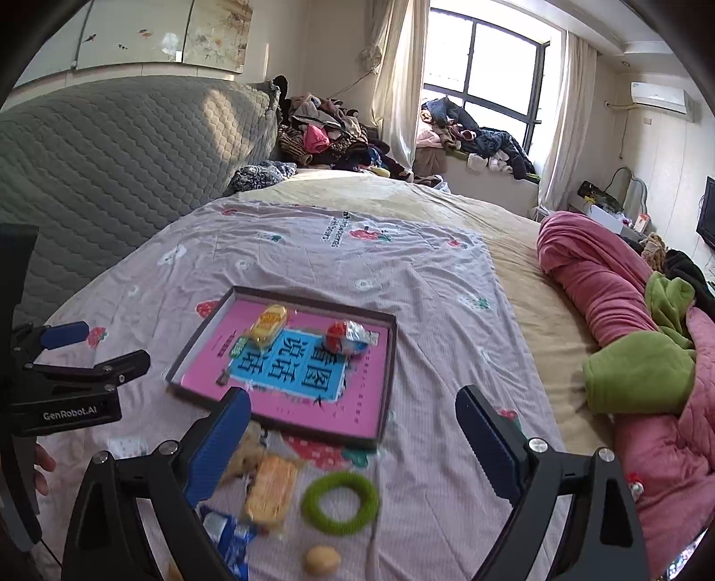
Between the spot at column 389, row 169 and the yellow snack at column 267, row 322, the one that lies farther from the camera is the spot at column 389, row 169.
The additional distance from the camera to the tray at column 387, row 375, beyond the spot at column 395, row 438, is 0.069m.
From the viewpoint of this photo, the spot at column 314, row 357 is 0.414m away.
Between the spot at column 541, row 166 and the spot at column 208, row 347, the more distant from the lens is the spot at column 541, row 166.
In this image, the depth of the spot at column 384, row 188 is roughly 1.277m.
By my estimate, the spot at column 506, row 182 is 2.272m from the camera.
The vector from the tray at column 387, row 375 to the yellow snack at column 267, row 322 has a length of 0.203m.
